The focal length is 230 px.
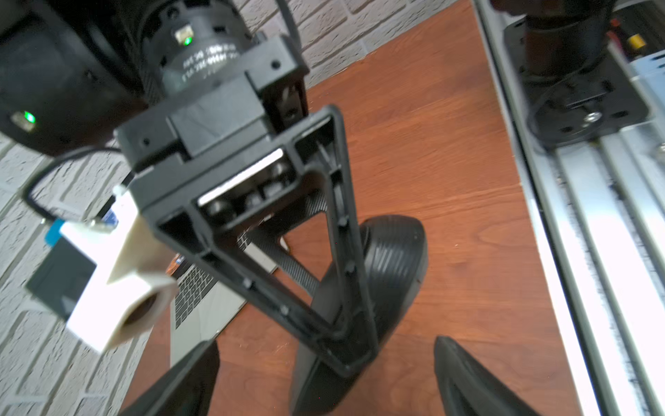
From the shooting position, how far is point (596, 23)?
0.209 metres

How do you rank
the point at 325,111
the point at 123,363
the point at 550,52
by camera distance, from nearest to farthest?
the point at 325,111, the point at 550,52, the point at 123,363

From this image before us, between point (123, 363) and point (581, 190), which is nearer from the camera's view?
point (581, 190)

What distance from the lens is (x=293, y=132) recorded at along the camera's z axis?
0.074 meters

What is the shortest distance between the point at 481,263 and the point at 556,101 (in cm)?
17.5

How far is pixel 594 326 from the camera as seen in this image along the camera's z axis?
0.576 ft

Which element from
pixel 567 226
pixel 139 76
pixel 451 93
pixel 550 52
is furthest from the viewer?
pixel 451 93

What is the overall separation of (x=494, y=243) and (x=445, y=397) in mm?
192

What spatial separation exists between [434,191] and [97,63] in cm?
30.3

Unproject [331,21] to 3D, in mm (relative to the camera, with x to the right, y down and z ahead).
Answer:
(-3, -379, 515)

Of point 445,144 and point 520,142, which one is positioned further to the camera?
point 445,144

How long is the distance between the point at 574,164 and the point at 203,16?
0.316 metres

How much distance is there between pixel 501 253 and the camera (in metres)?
0.226

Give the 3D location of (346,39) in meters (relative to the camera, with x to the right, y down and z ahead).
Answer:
(0.032, -0.359, 0.540)

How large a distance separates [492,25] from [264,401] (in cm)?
58.5

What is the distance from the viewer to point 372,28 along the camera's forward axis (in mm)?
514

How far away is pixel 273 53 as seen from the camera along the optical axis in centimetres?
7.8

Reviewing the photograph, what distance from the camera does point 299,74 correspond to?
8.2 cm

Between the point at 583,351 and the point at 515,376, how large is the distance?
50 millimetres

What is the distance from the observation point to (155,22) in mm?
106

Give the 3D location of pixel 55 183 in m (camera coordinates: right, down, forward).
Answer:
(-0.666, -0.055, 0.549)

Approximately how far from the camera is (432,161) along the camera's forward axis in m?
0.313

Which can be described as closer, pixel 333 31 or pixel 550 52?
pixel 550 52
